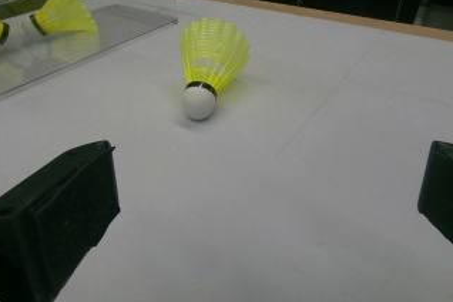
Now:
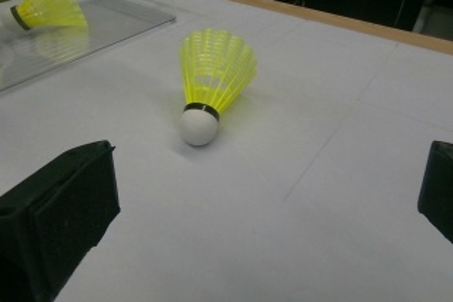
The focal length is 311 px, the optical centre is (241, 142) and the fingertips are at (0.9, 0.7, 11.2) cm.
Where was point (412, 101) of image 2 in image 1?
[396, 78]
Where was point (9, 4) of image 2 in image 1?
[28, 14]
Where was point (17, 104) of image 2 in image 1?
[37, 98]
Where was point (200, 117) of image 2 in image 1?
[199, 94]
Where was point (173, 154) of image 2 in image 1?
[176, 127]
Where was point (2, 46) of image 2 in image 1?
[22, 50]
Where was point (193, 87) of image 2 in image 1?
[192, 69]
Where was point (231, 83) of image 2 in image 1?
[226, 64]
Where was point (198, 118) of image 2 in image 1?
[198, 95]
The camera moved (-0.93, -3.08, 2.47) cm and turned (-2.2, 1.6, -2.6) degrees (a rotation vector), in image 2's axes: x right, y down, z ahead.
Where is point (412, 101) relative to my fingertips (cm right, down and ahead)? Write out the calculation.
Same point in image 1: (396, 78)
Lens distortion: small
Without the rotation = (396, 78) rotated by (2.2, -1.6, 2.6) degrees = (389, 73)
Parallax in y = 73 - 101 = -28 px
Pixels from centre = 73 - 142 = -69 px
Depth = (focal length * move down - pixels from centre * move ahead) / parallax = (311 * (-3.08) - (-69) * 2.47) / (-28) = (-957.88 - (-170.43)) / (-28) = -787.45 / (-28) = 28.1 cm
Right of the camera = (x - centre x) * depth / focal length = (412 - 241) * 28.1 / 311 = 15.5 cm
Down from the camera = (y - centre y) * depth / focal length = (101 - 142) * 28.1 / 311 = -3.7 cm
From the fingertips = (right, down, depth) - fingertips = (15.5, -3.7, 28.1) - (0.9, 0.7, 11.2) = (14.6, -4.4, 16.9) cm
Between the fingers? no
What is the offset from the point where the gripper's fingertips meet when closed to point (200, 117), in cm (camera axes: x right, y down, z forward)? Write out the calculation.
Same point in image 1: (199, 94)
Lens distortion: small
Without the rotation = (199, 94) rotated by (2.2, -1.6, 2.6) degrees = (192, 79)
Parallax in y = 79 - 117 = -38 px
Pixels from centre = 79 - 142 = -63 px
Depth = (focal length * move down - pixels from centre * move ahead) / parallax = (311 * (-3.08) - (-63) * 2.47) / (-38) = (-957.88 - (-155.61)) / (-38) = -802.27 / (-38) = 21.1 cm
Right of the camera = (x - centre x) * depth / focal length = (200 - 241) * 21.1 / 311 = -2.8 cm
Down from the camera = (y - centre y) * depth / focal length = (117 - 142) * 21.1 / 311 = -1.7 cm
From the fingertips = (right, down, depth) - fingertips = (-2.8, -1.7, 21.1) - (0.9, 0.7, 11.2) = (-3.7, -2.4, 9.9) cm
Between the fingers? no
